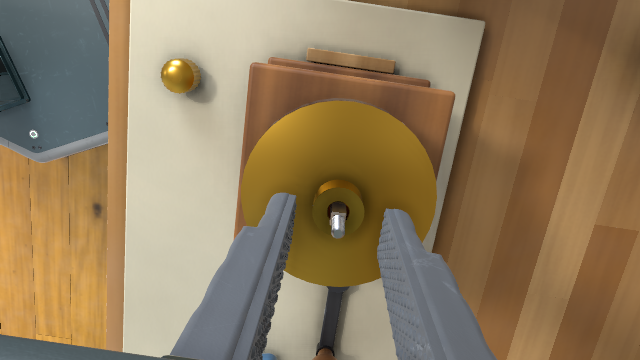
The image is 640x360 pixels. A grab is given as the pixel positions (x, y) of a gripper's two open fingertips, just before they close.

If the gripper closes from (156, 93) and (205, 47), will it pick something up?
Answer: Yes

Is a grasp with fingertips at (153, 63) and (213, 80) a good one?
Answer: Yes

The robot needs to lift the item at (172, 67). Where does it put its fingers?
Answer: [[177, 44], [191, 105]]

